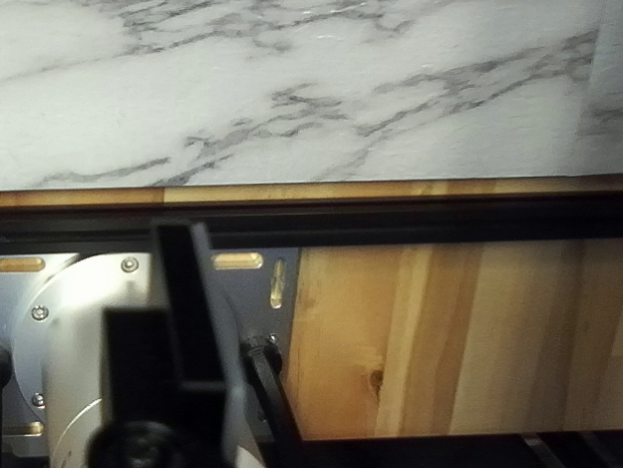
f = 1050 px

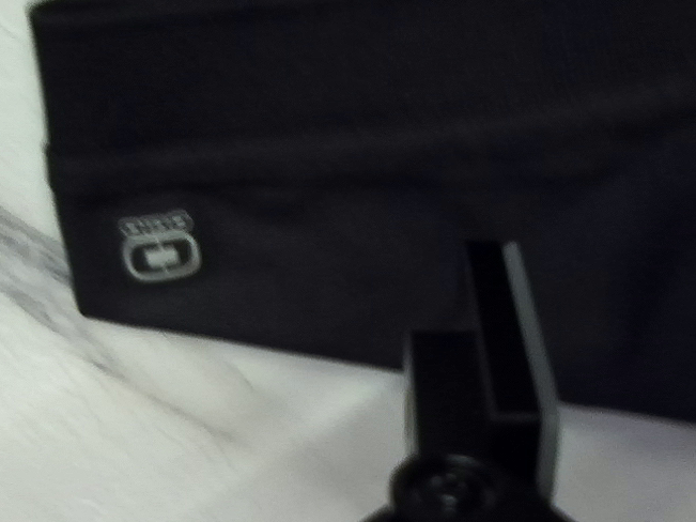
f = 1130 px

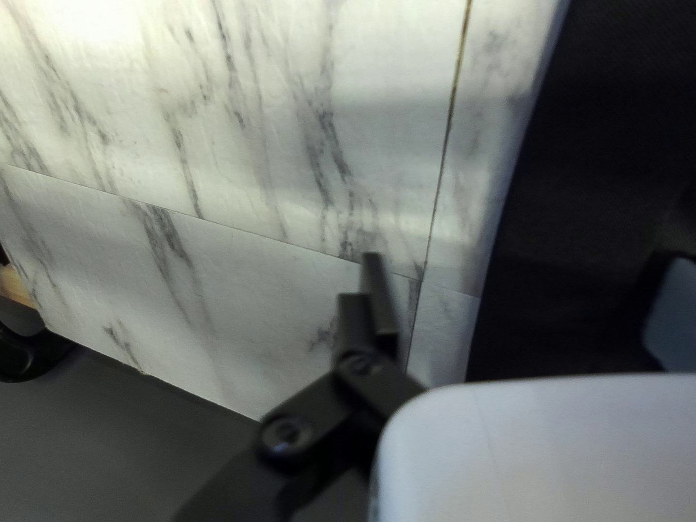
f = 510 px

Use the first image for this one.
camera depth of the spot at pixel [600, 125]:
23.6 inches.
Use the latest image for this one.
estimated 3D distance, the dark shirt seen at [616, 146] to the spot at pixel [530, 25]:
1.6 inches.
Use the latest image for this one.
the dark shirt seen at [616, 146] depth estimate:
5.7 inches.
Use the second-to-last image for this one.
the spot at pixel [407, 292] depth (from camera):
9.5 inches.
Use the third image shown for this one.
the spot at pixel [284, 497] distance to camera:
3.5 inches.
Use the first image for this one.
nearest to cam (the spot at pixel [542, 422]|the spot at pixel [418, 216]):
The spot at pixel [418, 216].
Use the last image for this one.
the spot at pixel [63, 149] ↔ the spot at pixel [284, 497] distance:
8.7 inches.
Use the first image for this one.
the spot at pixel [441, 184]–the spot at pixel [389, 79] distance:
2.7 inches.
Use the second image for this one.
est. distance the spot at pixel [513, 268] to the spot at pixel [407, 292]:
4.2 inches.
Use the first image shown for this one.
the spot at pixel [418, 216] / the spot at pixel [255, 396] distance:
5.1 inches.
